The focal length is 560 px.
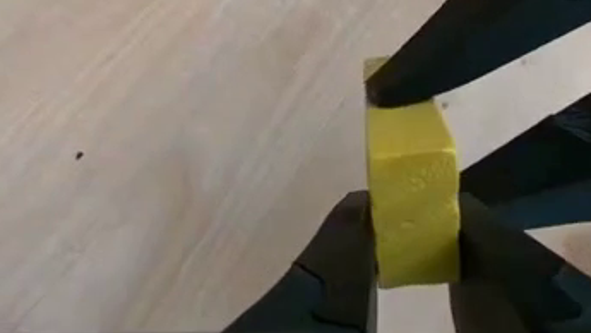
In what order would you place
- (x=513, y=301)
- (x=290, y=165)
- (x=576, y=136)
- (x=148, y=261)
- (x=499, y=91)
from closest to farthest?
(x=513, y=301) → (x=576, y=136) → (x=148, y=261) → (x=290, y=165) → (x=499, y=91)

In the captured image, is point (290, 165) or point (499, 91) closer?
point (290, 165)

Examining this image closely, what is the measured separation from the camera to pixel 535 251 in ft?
0.249

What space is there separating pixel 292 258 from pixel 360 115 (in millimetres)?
79

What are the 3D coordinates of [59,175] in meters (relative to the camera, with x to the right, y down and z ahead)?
(-0.081, 0.003, 0.202)

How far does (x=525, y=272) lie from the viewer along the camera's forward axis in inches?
2.77

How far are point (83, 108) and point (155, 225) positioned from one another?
5.1 centimetres

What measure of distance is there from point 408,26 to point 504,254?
247mm

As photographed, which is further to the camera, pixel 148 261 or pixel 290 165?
pixel 290 165

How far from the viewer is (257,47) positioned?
0.835ft

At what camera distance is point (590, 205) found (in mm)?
117

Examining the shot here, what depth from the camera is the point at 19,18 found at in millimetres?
212

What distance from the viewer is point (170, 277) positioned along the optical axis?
208mm

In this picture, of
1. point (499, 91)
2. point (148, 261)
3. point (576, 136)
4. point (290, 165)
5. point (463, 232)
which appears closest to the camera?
point (463, 232)

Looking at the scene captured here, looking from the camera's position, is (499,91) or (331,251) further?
(499,91)

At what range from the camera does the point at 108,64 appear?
22.1cm

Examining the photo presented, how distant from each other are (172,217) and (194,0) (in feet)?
0.320

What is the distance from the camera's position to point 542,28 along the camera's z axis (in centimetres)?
10.1

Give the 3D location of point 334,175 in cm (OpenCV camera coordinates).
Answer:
(1.8, 0.4, 25.1)

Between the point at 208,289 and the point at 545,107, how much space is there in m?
0.240

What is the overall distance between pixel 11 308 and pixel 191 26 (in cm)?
12.6

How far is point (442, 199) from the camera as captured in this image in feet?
0.279

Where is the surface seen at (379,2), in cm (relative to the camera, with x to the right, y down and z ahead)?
(4.7, -9.1, 29.9)
